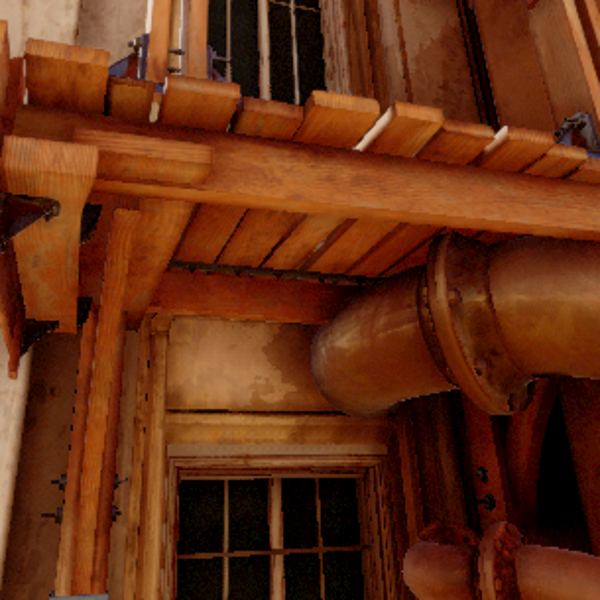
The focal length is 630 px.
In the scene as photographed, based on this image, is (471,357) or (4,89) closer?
(4,89)

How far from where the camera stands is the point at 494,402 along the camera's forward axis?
2.34 meters

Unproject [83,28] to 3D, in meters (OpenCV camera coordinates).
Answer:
(-1.23, -1.54, 3.33)

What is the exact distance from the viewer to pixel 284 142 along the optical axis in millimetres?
1731

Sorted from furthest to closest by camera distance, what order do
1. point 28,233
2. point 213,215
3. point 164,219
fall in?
point 213,215
point 164,219
point 28,233

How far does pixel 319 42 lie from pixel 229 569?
3.44m

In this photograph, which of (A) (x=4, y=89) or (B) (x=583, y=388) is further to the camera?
(B) (x=583, y=388)

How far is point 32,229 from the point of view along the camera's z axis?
1620 mm

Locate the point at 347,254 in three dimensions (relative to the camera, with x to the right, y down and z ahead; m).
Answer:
(0.19, -0.20, 2.64)

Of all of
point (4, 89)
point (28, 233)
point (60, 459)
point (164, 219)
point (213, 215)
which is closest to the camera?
point (4, 89)

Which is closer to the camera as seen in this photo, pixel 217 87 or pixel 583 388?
pixel 217 87

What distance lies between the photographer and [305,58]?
437cm

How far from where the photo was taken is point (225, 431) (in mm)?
3229

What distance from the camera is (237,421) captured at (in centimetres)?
321

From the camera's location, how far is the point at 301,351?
3402 mm

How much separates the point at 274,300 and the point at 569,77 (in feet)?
4.97

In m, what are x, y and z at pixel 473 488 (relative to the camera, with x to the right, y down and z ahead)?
(0.84, 0.90, 3.34)

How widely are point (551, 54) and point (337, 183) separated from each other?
4.23 ft

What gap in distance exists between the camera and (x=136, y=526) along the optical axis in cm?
286

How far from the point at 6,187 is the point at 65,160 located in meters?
0.17

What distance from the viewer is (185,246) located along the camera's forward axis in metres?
2.48

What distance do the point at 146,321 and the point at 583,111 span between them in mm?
2125

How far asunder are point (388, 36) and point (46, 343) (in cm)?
296
